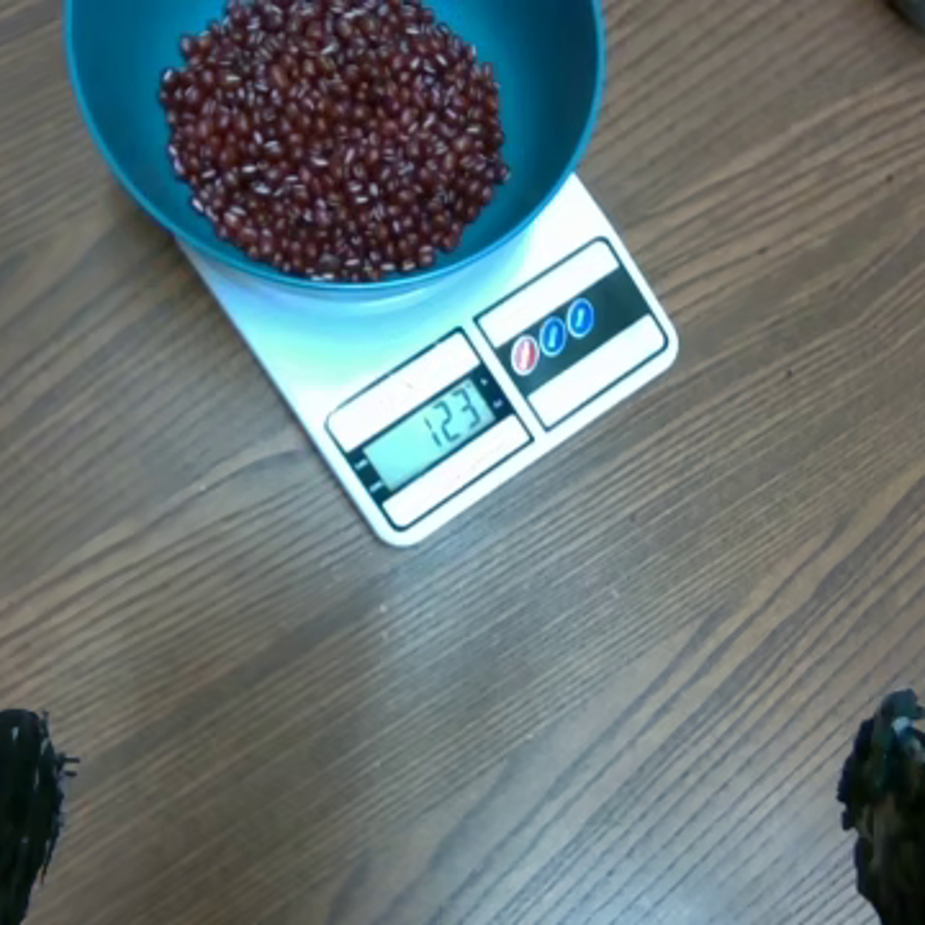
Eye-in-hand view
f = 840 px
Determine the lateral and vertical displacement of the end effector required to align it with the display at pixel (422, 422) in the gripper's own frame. 1.7 cm to the left, 6.0 cm down
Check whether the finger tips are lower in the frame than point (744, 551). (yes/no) yes
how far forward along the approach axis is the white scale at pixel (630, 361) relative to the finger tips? 26.3 cm
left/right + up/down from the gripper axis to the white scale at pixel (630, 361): 6.9 cm to the right, 4.3 cm down
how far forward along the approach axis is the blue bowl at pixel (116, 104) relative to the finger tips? 22.3 cm
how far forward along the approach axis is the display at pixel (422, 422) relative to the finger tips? 23.6 cm
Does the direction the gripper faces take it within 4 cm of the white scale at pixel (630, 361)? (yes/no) no
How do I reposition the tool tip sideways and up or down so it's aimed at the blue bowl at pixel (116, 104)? 11.3 cm to the left, 5.9 cm up
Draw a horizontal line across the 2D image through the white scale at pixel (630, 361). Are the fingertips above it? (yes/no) no
